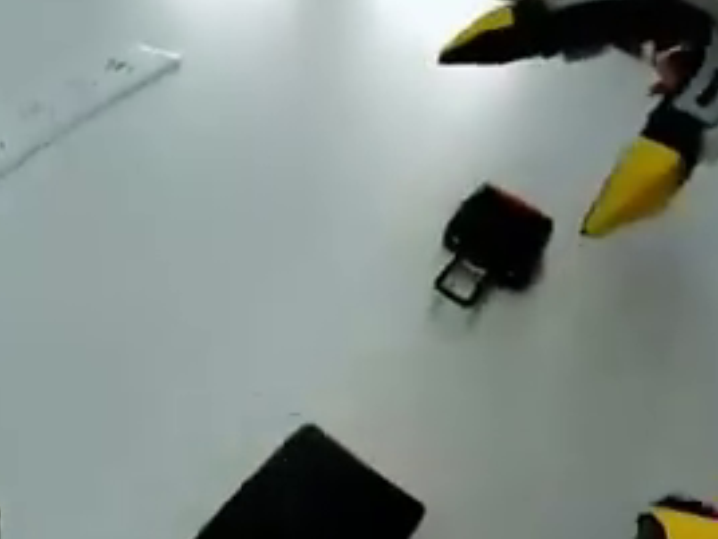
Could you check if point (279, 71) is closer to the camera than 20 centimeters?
Nope
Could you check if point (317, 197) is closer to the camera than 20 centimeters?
Nope
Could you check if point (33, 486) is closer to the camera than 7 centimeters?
Nope
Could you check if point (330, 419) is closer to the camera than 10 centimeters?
Nope
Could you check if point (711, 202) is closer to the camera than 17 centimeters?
Nope
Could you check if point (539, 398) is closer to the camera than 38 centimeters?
Yep
